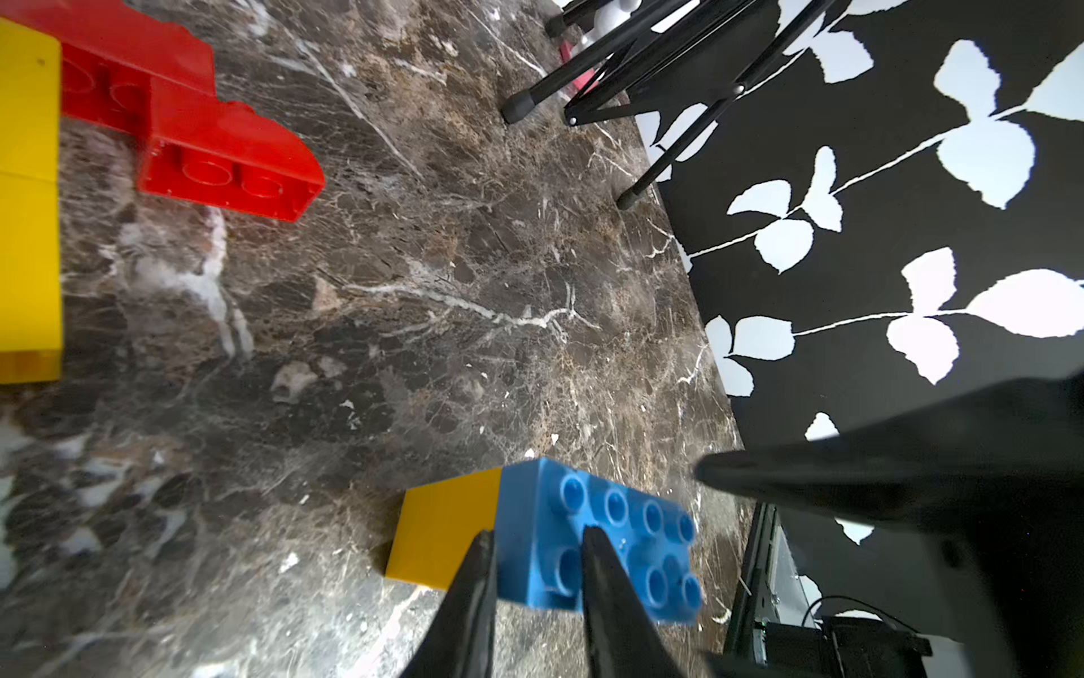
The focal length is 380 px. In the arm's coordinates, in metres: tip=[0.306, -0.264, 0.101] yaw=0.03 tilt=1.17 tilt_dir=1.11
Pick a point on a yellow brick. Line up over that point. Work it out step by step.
Yellow brick: pixel (439, 531)
Spot straight below the gripper: (532, 544)
Offset right in the picture ~ 0.006 m (measured in the arm's xy plane; from this camera angle, the point appears left of the landing spot)
Offset up in the picture ~ 0.003 m
Picture right, in the arm's axes = (cos(yaw), sin(yaw)) = (cos(0.03), sin(0.03)) = (1.000, 0.030)
Picture up, in the arm's axes = (-sin(yaw), cos(yaw)) = (-0.030, 1.000)
Move = offset right * picture right + offset up * picture up = 0.006 * (1.000, 0.030) + 0.003 * (-0.030, 1.000) = (0.006, 0.003) m
New position = tip + move = (0.306, -0.264) + (0.006, 0.003) = (0.312, -0.261) m
Length of the move = sqrt(0.006**2 + 0.003**2) = 0.007 m
Lined up to begin with (within 0.02 m)? 0.007 < 0.02, so yes
